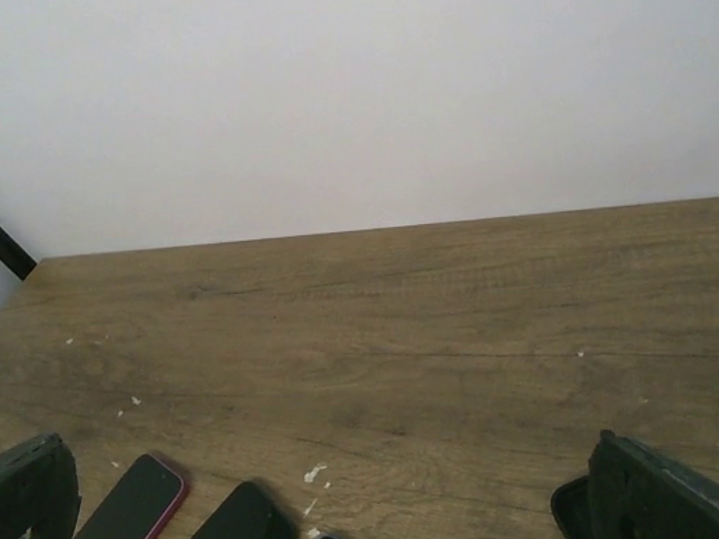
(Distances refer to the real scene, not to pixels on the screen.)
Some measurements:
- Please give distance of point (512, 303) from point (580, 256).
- 7.5cm.
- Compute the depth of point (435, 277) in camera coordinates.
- 53.4cm.
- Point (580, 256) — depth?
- 49.2cm.
